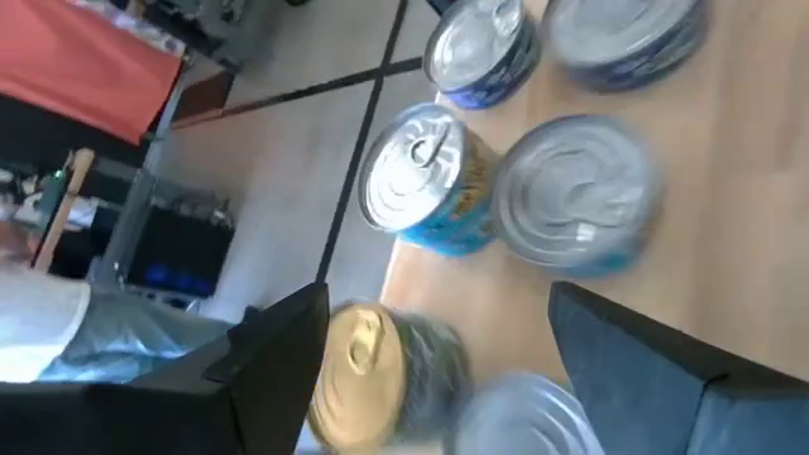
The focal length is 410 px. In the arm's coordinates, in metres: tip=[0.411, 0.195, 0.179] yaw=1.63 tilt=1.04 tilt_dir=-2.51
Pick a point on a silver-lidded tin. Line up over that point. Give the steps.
Silver-lidded tin: at (518, 415)
Where the gripper would land: (618, 361)
Gap right in the image ≈ -0.039 m
Gap up in the image ≈ -0.024 m
Image right, in the arm's axes = (cos(yaw), sin(yaw)) = (cos(1.63), sin(1.63)) = (-0.059, 0.998)
Image up, in the arm's axes = (-sin(yaw), cos(yaw)) = (-0.998, -0.059)
Move = gap right * image right + gap up * image up = -0.039 * (-0.059, 0.998) + (-0.024) * (-0.998, -0.059) = (0.026, -0.038) m
Goal = tip + move = (0.411, 0.195) + (0.026, -0.038) = (0.437, 0.157) m
Distance to move = sqrt(0.026^2 + (-0.038)^2) = 0.046 m
Lined up before moving (within 0.02 m)? 0.046 >= 0.02, so no
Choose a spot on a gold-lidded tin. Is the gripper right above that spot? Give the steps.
Gold-lidded tin: at (360, 378)
Where the gripper would land: (618, 361)
Gap right in the image ≈ -0.112 m
Gap up in the image ≈ -0.003 m
Image right, in the arm's axes = (cos(yaw), sin(yaw)) = (cos(1.63), sin(1.63)) = (-0.059, 0.998)
Image up, in the arm's axes = (-sin(yaw), cos(yaw)) = (-0.998, -0.059)
Move = gap right * image right + gap up * image up = -0.112 * (-0.059, 0.998) + (-0.003) * (-0.998, -0.059) = (0.010, -0.112) m
Goal = tip + move = (0.411, 0.195) + (0.010, -0.112) = (0.421, 0.083) m
Distance to move = sqrt(0.010^2 + (-0.112)^2) = 0.112 m
Lined up (within 0.02 m)? 0.112 >= 0.02, so no
